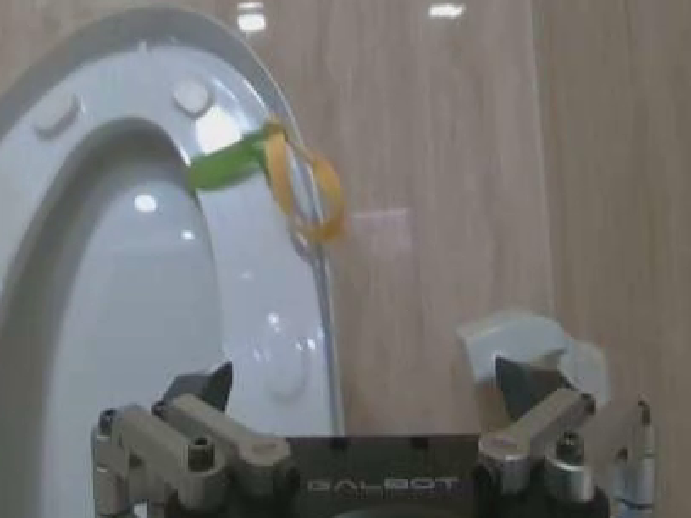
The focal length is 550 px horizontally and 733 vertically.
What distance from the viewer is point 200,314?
487 mm

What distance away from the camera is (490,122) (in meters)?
0.732

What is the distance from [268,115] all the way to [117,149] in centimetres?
14.8

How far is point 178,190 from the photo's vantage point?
0.507 metres

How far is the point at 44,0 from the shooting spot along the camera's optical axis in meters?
0.764

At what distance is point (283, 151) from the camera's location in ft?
1.444

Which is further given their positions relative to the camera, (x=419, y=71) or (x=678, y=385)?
(x=419, y=71)

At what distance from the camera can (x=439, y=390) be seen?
70.8 centimetres

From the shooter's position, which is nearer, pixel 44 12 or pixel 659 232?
pixel 659 232

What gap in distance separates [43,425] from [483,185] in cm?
53.9

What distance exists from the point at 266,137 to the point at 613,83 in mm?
365

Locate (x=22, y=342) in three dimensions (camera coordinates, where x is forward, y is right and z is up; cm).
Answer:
(46.1, -27.0, -5.2)

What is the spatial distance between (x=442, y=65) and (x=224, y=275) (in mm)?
434

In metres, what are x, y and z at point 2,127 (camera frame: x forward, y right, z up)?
(0.508, -0.322, 0.093)

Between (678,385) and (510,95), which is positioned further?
(510,95)

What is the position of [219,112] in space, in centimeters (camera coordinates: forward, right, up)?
(47.9, -11.1, 9.8)

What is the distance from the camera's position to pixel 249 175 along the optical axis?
0.458 meters

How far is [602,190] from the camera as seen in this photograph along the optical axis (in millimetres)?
605

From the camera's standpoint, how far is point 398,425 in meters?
0.705

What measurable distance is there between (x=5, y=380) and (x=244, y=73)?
10.84 inches

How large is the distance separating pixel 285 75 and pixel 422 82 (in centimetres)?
18.9
